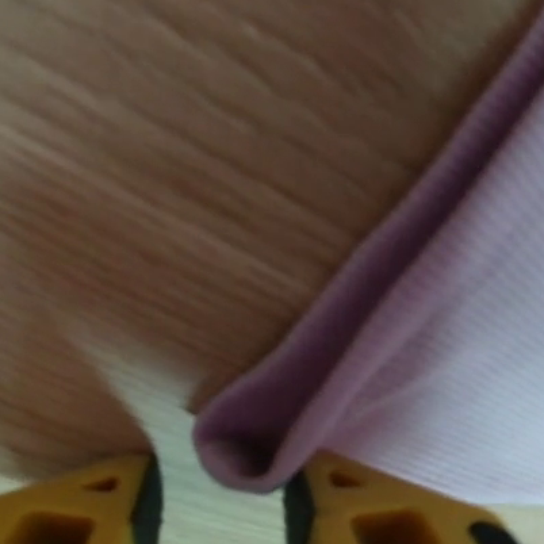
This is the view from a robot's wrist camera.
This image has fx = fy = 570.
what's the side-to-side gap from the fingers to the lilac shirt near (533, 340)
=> Right by 5.1 cm
